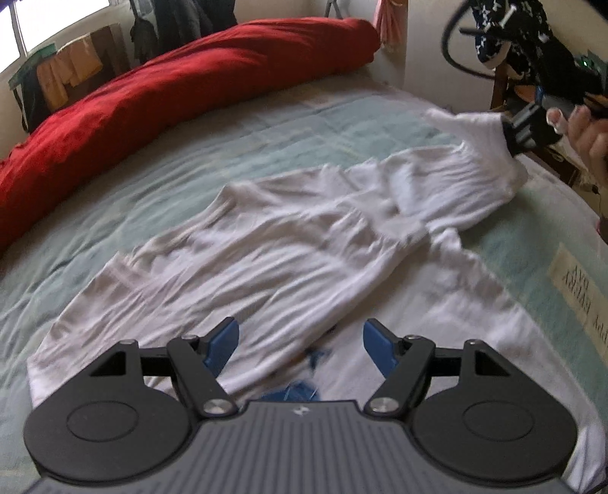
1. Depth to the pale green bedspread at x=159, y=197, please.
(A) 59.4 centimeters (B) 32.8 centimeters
(B)
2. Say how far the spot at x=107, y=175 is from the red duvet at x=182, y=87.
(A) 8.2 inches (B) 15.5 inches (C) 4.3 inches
(A)
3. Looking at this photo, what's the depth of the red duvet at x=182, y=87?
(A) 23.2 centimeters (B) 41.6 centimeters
(B)
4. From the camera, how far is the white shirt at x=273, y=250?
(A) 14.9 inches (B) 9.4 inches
(B)
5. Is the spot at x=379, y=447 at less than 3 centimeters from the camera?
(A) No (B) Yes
(A)
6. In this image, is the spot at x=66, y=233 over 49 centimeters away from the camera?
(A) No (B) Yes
(A)
